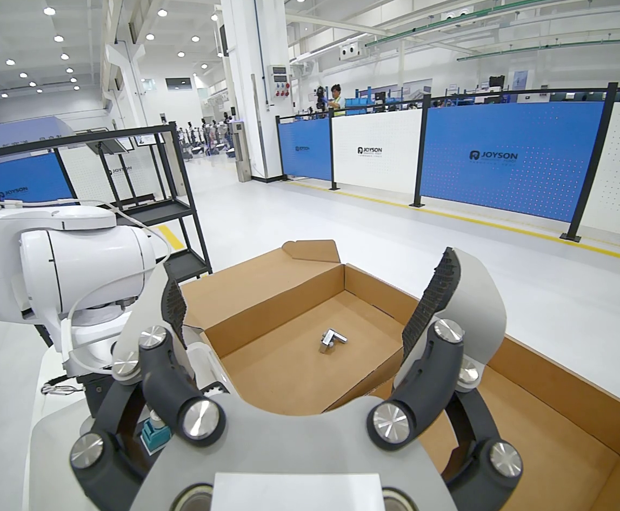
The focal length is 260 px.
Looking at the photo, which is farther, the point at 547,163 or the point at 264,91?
the point at 264,91

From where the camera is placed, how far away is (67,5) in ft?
11.100

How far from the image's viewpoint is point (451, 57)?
4.183 m

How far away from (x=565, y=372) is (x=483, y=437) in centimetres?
37.0

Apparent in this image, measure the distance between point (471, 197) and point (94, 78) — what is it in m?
6.937

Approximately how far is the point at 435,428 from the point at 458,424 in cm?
31.7

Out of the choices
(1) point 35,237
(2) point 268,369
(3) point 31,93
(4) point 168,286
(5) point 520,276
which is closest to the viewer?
(4) point 168,286

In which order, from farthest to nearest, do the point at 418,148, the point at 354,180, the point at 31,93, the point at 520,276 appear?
the point at 31,93 → the point at 354,180 → the point at 418,148 → the point at 520,276

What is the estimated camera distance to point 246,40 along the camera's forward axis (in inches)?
123.40

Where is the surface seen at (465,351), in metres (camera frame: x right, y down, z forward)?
(0.049, 0.031, 0.084)

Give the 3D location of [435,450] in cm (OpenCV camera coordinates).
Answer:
(14.4, 22.9, 30.5)

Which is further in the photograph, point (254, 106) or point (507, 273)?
point (254, 106)

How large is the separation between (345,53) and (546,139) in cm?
451.8

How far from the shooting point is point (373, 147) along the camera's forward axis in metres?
2.903

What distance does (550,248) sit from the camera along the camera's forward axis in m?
1.948

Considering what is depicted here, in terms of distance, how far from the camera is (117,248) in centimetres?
23.1

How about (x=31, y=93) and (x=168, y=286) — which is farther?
(x=31, y=93)

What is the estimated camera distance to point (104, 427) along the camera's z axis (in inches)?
2.65

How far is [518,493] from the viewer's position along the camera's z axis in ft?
0.853

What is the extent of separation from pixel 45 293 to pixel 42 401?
35.4 cm

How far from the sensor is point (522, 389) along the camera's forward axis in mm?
359

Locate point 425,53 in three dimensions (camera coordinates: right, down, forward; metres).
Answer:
(1.989, -3.528, 4.386)

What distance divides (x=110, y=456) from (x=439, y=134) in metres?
2.832
